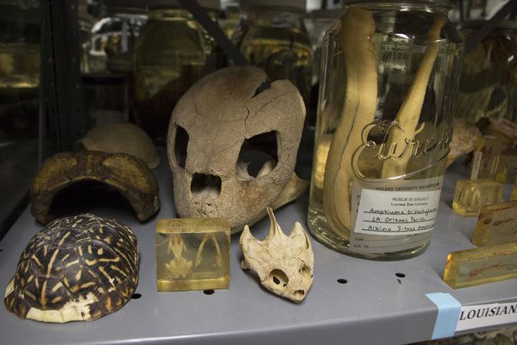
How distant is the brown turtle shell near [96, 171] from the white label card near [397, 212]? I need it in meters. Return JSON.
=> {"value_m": 0.304}
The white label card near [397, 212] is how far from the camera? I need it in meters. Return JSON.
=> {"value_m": 0.649}
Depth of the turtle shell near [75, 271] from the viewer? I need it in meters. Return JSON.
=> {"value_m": 0.570}
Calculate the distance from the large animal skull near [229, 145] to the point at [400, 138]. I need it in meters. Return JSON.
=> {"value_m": 0.166}
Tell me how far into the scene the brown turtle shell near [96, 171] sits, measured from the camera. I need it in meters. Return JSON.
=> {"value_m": 0.685}
